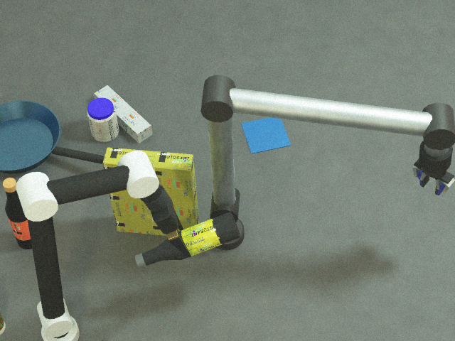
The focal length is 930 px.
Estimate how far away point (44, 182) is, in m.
1.705
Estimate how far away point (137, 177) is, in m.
1.738
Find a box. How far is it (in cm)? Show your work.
Position in the image: (126, 115)
Edge pixels: (117, 120), (130, 106)
Size in pixels = √((130 - 117)² + (120 - 106)²) = 19 px
Real size ≈ 5.0 cm
Distance = focal length × real size / size in pixels = 930 × 5.0 / 19 = 244.7 cm
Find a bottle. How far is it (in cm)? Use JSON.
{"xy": [16, 214], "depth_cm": 215.0}
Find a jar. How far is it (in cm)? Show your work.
Position in the image: (102, 119)
Edge pixels: (98, 98), (107, 141)
Size in pixels = √((107 - 98)² + (141 - 98)²) = 44 px
Real size ≈ 11.7 cm
Distance = focal length × real size / size in pixels = 930 × 11.7 / 44 = 247.3 cm
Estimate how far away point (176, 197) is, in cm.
214.1
